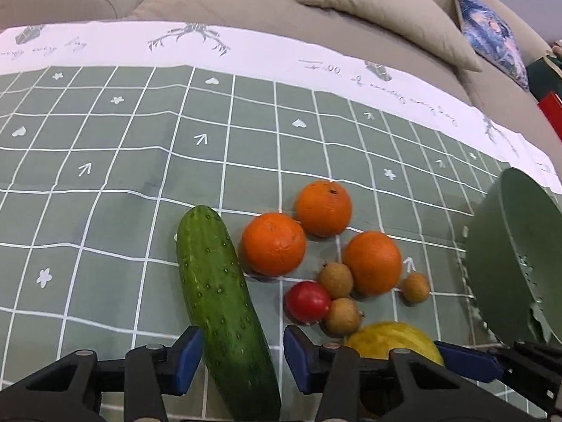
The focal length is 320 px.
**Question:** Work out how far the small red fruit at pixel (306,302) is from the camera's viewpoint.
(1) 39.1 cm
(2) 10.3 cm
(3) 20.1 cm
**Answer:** 3

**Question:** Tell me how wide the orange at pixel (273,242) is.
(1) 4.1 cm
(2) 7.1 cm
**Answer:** 1

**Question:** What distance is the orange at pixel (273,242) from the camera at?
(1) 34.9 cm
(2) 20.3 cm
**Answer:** 2

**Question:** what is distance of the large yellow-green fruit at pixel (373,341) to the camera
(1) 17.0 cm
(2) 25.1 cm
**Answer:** 1

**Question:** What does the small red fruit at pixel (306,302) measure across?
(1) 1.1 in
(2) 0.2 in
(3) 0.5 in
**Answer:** 1

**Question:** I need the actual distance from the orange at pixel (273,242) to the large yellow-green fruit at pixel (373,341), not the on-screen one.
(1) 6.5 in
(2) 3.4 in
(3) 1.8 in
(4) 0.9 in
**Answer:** 2

